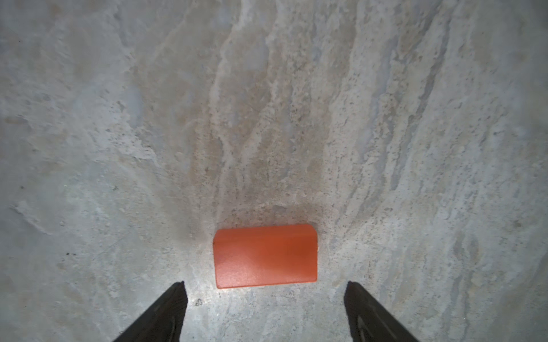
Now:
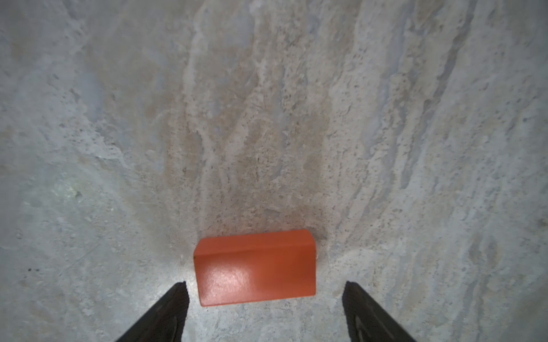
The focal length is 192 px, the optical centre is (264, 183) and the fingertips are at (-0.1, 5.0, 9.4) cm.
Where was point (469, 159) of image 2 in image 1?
[449, 166]
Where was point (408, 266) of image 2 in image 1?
[399, 260]
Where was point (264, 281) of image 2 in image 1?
[271, 268]
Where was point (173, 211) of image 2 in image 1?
[194, 204]
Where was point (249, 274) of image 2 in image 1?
[259, 262]
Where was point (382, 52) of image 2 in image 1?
[372, 76]
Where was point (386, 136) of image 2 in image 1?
[377, 144]
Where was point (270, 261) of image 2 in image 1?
[277, 251]
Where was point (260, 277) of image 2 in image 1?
[268, 265]
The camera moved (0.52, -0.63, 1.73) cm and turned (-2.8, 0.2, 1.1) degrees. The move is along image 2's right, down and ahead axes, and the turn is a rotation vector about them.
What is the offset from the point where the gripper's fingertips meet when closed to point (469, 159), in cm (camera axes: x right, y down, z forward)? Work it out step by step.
Same point in image 1: (449, 166)
Lens distortion: small
Corrected for the turn = (449, 166) rotated by (2.8, -0.2, -1.1) degrees = (448, 153)
Parallax in x = 448 - 469 = -21 px
Pixels from centre = 448 - 264 = 184 px
Depth = (focal length × move right - pixels from centre × move ahead) / parallax = (192 × 0.52 - 184 × 1.73) / (-21) = (99.84 - 318.32) / (-21) = -218.48 / (-21) = 10.4 cm
Right of the camera = (x - centre x) × depth / focal length = (469 - 264) × 10.4 / 192 = 11.1 cm
Down from the camera = (y - centre y) × depth / focal length = (159 - 183) × 10.4 / 192 = -1.3 cm
From the fingertips = (right, down, depth) - fingertips = (11.1, -1.3, 10.4) - (-0.1, 5.0, 9.4) = (11.2, -6.3, 1.0) cm
Between the fingers? no
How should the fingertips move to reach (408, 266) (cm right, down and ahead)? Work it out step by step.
Same point in image 1: (399, 260)
Lens distortion: small
Corrected for the turn = (399, 260) rotated by (2.8, -0.2, -1.1) degrees = (397, 247)
Parallax in y = 247 - 266 = -19 px
Pixels from centre = 247 - 183 = 64 px
Depth = (focal length × move down - pixels from centre × move ahead) / parallax = (192 × (-0.63) - 64 × 1.73) / (-19) = (-120.96 - 110.72) / (-19) = -231.68 / (-19) = 12.2 cm
Right of the camera ≈ 9.2 cm
Down from the camera ≈ 4.9 cm
From the fingertips = (right, down, depth) - fingertips = (9.2, 4.9, 12.2) - (-0.1, 5.0, 9.4) = (9.3, -0.1, 2.8) cm
Between the fingers? no
